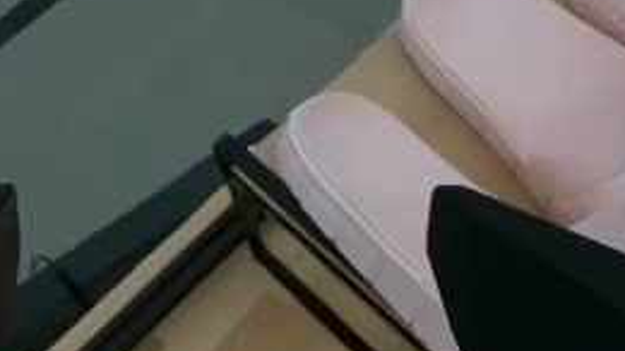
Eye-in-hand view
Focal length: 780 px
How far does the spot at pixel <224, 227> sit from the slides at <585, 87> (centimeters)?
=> Approximately 25.2cm
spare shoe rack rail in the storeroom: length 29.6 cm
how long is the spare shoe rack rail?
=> The spare shoe rack rail is 29.6 cm long.
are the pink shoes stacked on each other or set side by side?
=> side by side
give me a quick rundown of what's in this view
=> Pale pink slide-style footwear sits on a light wood-look shelf with a black frame. A plain grey surface fills the upper left. Dark gripper parts show at the left and right edges.
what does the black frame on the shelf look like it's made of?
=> probably black painted metal
